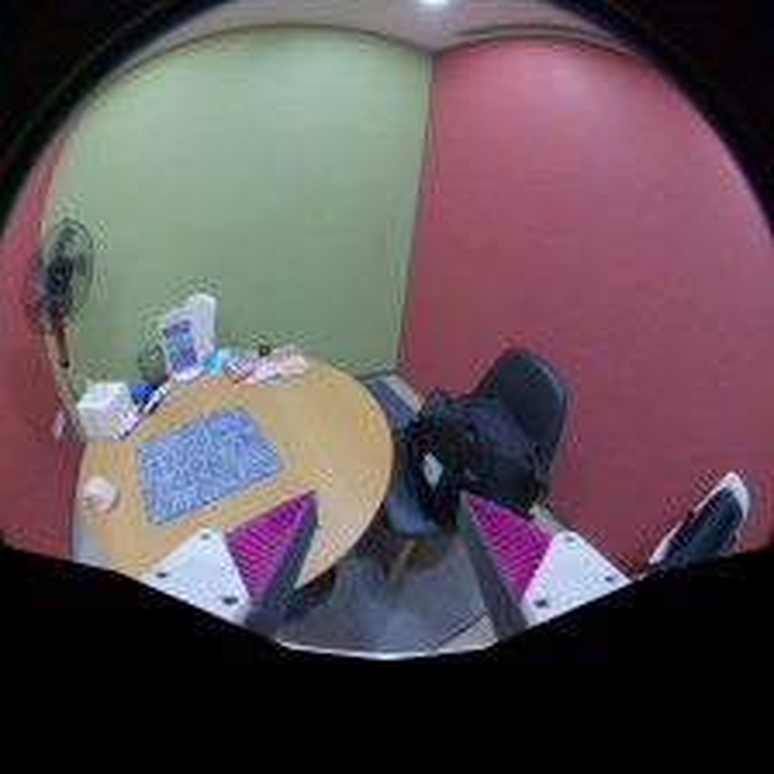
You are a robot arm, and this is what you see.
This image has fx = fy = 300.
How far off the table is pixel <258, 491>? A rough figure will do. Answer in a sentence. Measured up from the table, pixel <258, 491> is at 0 mm.
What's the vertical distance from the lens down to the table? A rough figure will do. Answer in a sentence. The lens's height over the table is 442 mm.
